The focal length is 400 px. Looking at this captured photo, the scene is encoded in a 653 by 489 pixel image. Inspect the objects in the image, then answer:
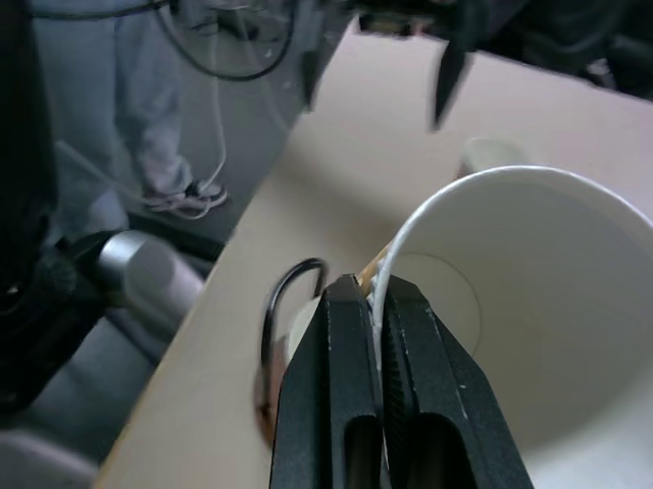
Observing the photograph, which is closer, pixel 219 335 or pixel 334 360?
pixel 334 360

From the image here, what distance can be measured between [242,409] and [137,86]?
0.854 meters

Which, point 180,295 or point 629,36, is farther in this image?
point 629,36

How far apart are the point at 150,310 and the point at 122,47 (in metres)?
0.621

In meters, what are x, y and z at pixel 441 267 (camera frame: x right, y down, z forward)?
(0.041, 0.008, 0.137)

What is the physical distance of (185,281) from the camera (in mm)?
497

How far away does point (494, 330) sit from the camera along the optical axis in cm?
13.7

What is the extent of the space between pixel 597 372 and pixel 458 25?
0.184 meters

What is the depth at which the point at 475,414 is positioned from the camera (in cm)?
5.8

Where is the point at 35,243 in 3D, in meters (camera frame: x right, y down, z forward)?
(-0.225, 0.000, 0.314)

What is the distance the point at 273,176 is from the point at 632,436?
36.1cm

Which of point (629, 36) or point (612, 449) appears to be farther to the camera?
point (629, 36)

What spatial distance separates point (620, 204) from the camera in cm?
8.6

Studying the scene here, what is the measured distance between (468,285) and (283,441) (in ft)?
0.329

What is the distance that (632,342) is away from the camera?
103 millimetres

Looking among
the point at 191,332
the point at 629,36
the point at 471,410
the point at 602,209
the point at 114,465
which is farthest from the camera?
the point at 629,36

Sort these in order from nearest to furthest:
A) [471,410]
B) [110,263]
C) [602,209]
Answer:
[471,410] < [602,209] < [110,263]

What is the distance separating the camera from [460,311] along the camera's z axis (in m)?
0.140

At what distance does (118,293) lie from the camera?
1.460 ft

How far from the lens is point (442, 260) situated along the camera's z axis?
0.445 ft

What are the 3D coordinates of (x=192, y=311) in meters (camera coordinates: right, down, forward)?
(-0.103, 0.054, 0.322)

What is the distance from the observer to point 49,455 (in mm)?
359

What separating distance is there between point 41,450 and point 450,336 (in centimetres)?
42.9
